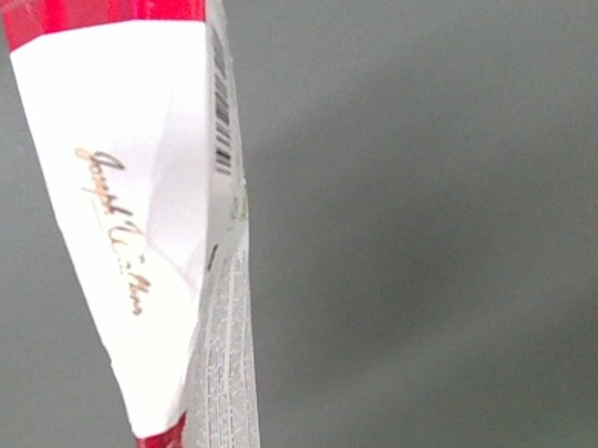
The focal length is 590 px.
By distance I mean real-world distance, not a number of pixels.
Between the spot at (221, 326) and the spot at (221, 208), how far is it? 31 mm
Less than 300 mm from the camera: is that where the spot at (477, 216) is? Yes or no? no
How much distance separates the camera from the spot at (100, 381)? 565 mm
